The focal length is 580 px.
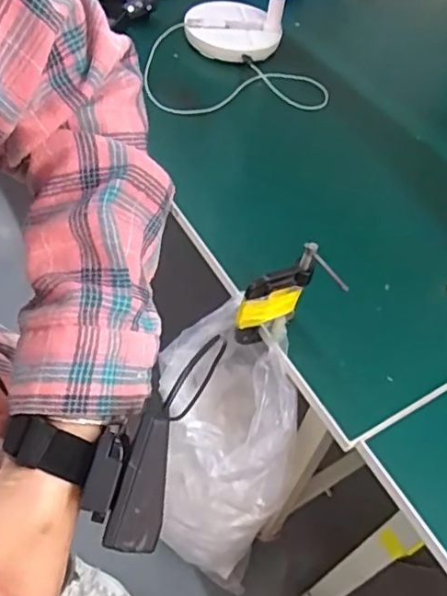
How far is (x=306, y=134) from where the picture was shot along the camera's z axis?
3.179 ft

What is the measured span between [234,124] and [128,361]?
72.5cm

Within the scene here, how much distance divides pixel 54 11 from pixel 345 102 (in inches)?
34.14

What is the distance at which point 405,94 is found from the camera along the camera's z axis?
124.0 cm

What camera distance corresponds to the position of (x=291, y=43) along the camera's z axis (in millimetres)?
1132

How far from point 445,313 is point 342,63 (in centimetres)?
74.6

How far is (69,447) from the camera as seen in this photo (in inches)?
11.88

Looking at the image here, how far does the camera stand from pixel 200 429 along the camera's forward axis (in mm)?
811

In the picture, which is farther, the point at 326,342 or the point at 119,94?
the point at 326,342

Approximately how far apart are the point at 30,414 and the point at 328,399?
437 mm

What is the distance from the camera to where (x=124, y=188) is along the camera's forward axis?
32.5 centimetres

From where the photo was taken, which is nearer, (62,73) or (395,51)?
(62,73)

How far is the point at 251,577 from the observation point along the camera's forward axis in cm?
128.7

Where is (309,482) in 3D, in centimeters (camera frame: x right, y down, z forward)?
(19.1, 40.7, 136.7)

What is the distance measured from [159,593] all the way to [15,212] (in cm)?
109.3

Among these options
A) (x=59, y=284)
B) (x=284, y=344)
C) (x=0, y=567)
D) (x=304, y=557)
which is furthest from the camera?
(x=304, y=557)

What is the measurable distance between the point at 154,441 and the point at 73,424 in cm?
4.3

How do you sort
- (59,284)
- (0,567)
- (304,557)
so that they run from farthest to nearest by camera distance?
(304,557)
(59,284)
(0,567)

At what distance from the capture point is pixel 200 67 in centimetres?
107.6

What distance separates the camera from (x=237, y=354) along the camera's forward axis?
3.140 feet

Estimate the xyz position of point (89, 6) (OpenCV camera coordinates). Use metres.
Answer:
(-0.079, -0.172, 0.319)

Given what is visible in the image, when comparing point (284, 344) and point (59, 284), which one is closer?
point (59, 284)

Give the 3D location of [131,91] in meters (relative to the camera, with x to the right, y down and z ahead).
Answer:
(-0.057, -0.129, 0.345)
